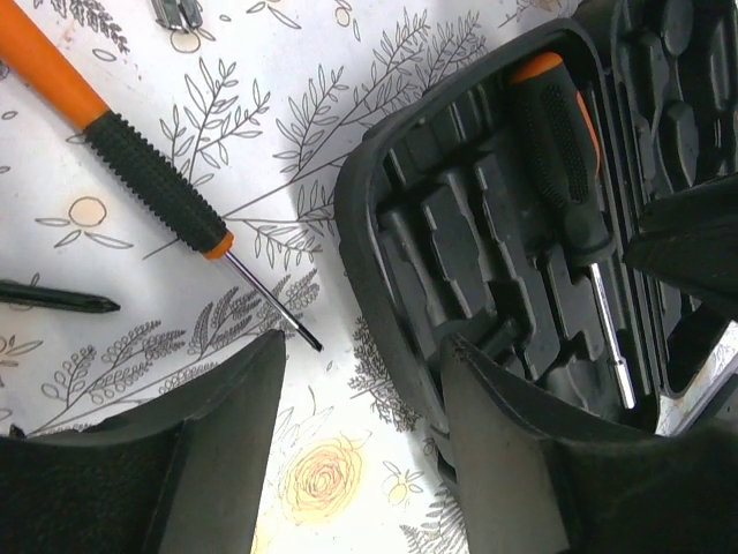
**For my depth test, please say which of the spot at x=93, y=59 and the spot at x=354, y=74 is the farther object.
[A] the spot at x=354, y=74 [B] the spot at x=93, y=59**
A

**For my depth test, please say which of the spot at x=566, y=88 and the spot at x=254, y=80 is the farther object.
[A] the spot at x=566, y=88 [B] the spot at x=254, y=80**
A

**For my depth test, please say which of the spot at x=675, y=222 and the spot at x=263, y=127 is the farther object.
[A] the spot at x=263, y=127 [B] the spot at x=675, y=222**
B

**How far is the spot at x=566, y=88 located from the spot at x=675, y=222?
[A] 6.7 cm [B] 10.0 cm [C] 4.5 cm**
A

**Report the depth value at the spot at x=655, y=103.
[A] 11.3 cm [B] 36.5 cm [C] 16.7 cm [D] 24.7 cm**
D

